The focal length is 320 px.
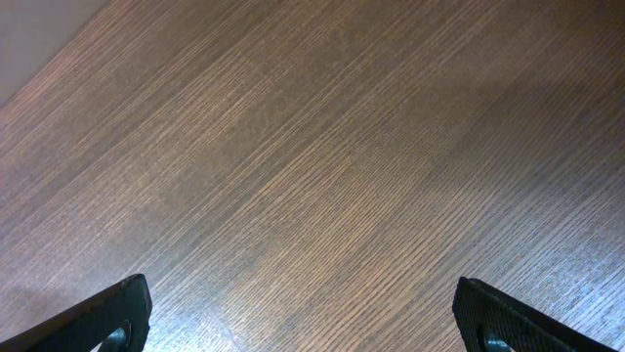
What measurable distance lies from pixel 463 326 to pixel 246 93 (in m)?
0.24

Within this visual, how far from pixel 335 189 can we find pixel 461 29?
0.17 metres

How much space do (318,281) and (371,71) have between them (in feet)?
0.58

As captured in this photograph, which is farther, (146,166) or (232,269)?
(146,166)

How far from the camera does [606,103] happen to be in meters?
0.24

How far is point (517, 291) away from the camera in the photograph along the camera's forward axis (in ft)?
0.75

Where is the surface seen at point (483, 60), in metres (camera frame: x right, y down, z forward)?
(0.144, -0.095, 0.260)

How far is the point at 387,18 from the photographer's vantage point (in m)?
0.28

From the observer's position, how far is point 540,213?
0.774ft

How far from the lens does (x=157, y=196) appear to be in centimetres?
27.2

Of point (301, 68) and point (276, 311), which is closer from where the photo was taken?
point (276, 311)

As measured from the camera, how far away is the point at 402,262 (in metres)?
0.24

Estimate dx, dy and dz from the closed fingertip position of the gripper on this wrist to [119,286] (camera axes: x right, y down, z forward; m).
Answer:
(-0.049, -0.006, -0.014)

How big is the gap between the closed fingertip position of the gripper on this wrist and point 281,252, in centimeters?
16.2

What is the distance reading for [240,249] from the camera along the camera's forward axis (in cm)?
25.7

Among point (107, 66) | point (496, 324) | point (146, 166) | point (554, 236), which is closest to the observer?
point (496, 324)

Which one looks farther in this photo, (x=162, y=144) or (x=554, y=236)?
(x=162, y=144)

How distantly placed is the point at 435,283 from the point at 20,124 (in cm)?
39.5

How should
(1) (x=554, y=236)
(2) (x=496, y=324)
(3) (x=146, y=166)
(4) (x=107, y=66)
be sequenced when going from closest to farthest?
(2) (x=496, y=324), (1) (x=554, y=236), (3) (x=146, y=166), (4) (x=107, y=66)

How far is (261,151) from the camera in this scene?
268 millimetres

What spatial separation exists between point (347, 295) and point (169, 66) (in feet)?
0.83

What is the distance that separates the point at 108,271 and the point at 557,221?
359 mm

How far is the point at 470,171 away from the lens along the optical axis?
24.6 centimetres

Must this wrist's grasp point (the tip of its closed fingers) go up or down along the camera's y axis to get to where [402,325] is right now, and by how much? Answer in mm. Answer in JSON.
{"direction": "down", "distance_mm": 77}

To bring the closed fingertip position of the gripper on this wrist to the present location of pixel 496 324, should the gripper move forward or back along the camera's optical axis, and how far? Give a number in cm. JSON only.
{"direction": "back", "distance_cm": 1.9}

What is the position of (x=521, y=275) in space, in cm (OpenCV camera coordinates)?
(15.6, 7.4, 23.0)

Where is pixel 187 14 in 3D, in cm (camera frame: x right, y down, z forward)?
(-11.5, -15.2, 29.8)
